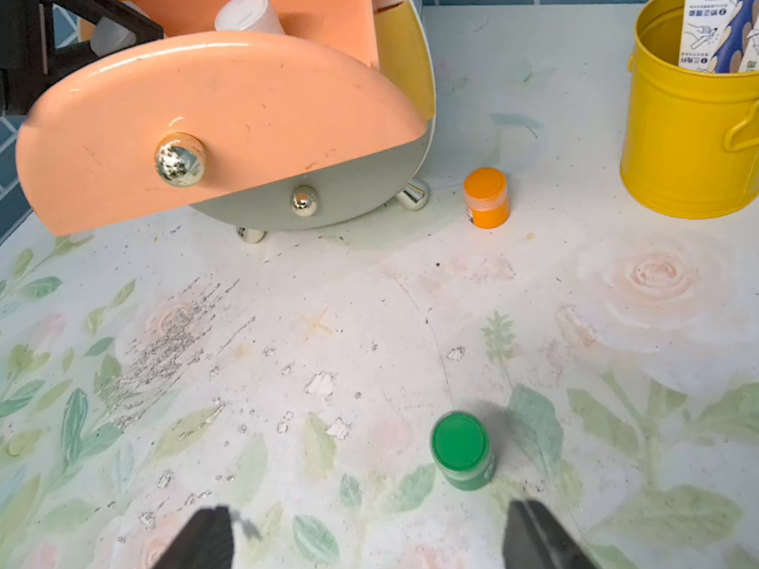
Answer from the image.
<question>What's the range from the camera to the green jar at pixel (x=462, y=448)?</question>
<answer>28.7cm.</answer>
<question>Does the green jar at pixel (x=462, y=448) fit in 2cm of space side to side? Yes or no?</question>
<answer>No.</answer>
